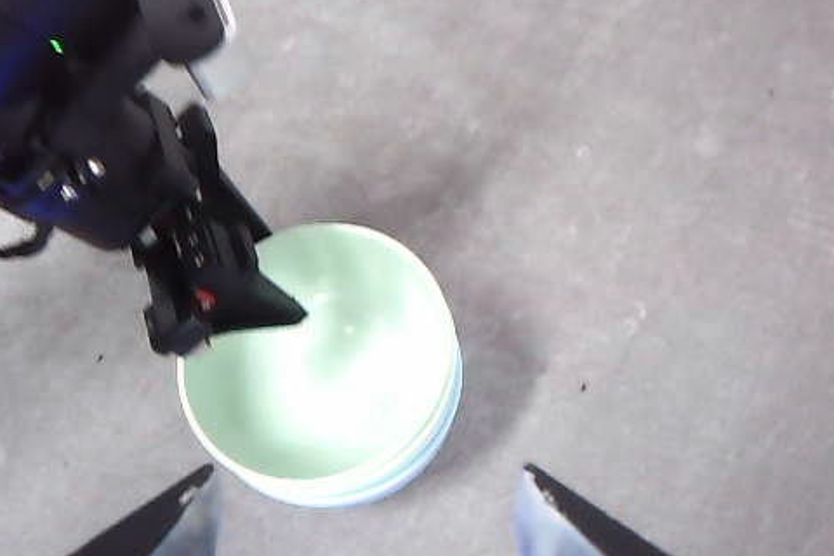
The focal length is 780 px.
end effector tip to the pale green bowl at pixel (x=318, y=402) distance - 29.2 cm
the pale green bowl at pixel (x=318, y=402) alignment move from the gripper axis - left by 2.7 cm / down by 11.5 cm
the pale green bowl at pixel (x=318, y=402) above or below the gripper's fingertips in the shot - above
